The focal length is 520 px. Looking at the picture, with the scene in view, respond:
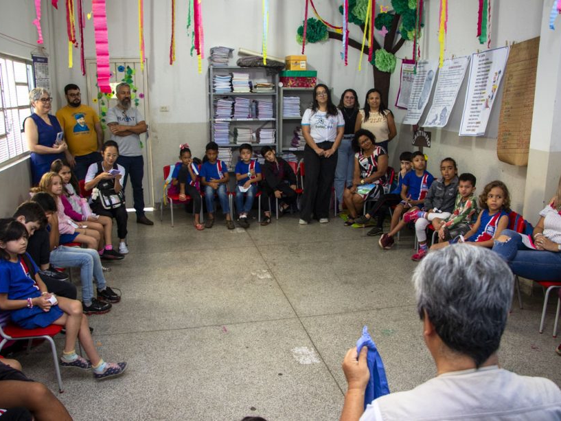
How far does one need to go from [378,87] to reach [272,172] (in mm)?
2020

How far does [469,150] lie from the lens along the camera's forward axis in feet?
18.2

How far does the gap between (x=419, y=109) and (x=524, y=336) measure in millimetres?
3456

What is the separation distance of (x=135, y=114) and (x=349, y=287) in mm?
3618

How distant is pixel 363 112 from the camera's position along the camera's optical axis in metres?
6.82

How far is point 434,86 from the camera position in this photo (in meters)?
6.17

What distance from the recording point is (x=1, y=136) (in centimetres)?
475

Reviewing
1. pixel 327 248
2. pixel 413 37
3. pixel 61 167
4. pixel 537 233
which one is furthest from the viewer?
pixel 413 37

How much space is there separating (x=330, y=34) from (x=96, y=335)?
551 centimetres

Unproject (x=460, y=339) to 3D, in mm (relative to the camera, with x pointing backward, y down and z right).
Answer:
(-1195, 297, 413)

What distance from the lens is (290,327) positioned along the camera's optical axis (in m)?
3.74

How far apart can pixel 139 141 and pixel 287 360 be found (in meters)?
4.18

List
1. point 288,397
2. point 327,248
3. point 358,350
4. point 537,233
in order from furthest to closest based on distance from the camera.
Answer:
point 327,248 > point 537,233 > point 288,397 > point 358,350

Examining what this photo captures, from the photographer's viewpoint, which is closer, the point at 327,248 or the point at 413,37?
the point at 327,248

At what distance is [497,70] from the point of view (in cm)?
496

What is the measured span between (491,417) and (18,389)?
1912 millimetres

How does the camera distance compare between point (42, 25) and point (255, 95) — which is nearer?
point (42, 25)

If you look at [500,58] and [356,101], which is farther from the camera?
[356,101]

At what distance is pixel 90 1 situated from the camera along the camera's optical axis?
666cm

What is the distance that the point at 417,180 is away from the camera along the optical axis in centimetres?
579

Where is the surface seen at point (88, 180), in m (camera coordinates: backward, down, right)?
(-5.30, -0.30, -1.94)

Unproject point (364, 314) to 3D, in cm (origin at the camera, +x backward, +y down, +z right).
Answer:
(-395, 79, 64)

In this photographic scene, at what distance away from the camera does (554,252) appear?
146 inches
